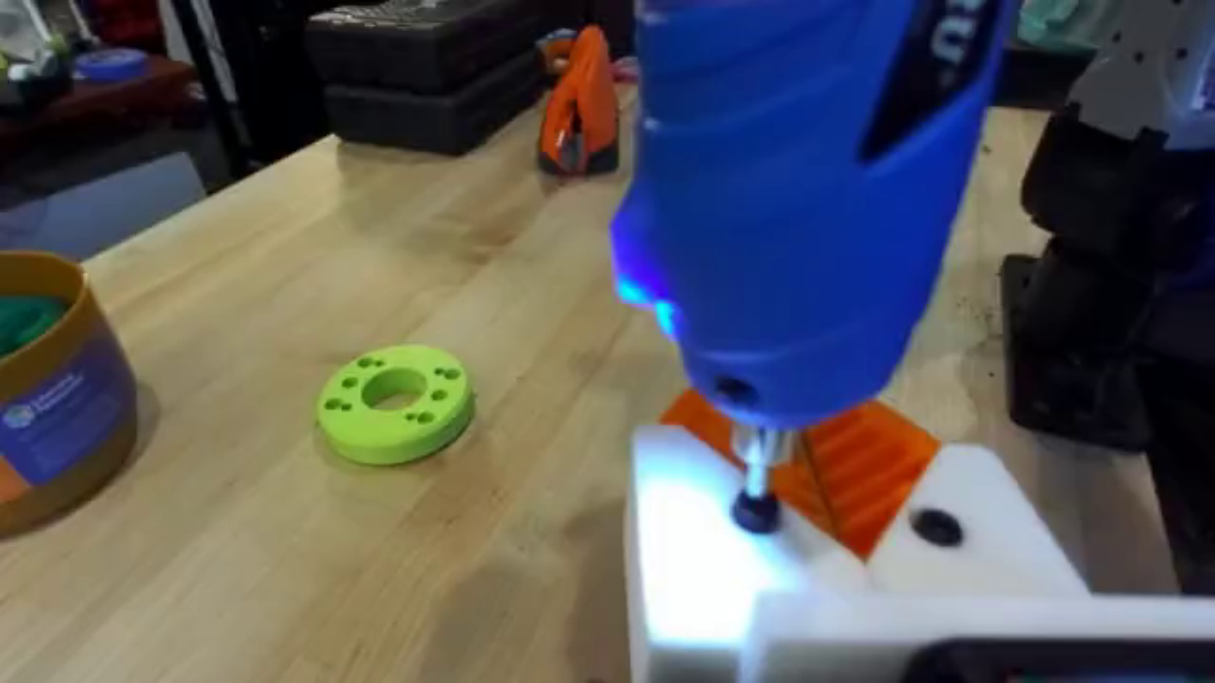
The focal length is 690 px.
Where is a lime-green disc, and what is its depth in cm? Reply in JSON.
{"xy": [393, 405], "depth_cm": 42.1}
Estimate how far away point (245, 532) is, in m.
0.350
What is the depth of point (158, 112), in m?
2.868
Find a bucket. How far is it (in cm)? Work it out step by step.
Location: (69, 424)
Endpoints: (68, 262), (68, 509)
Size in the image = 509 - 262 = 247 px
True size ≈ 13.3 cm
Depth = focal length · true size / size in the image = 690 · 13.3 / 247 = 37.2 cm
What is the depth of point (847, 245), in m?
0.104
